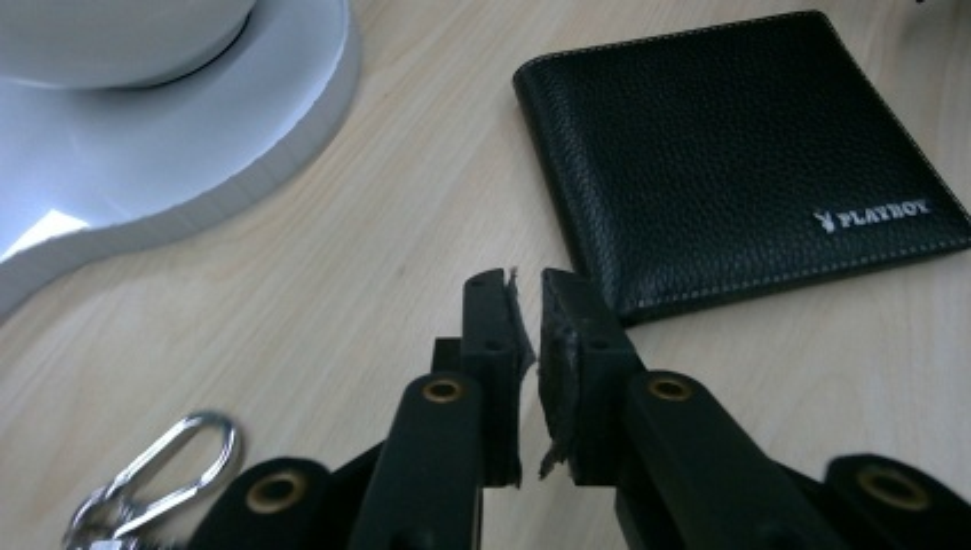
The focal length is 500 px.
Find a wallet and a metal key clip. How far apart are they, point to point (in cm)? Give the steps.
Wallet: at (743, 179), depth ≈ 14.8 cm
Metal key clip: at (113, 514), depth ≈ 13.3 cm
Gap across the image ≈ 20.0 cm
Depth gap = 14.8 - 13.3 = 1.5 cm
Distance = sqrt(gap across the image^2 + depth gap^2) = sqrt(20.0^2 + 1.5^2) = 20.1 cm
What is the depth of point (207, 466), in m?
0.138
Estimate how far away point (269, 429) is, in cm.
14.1
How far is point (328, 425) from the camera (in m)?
0.140
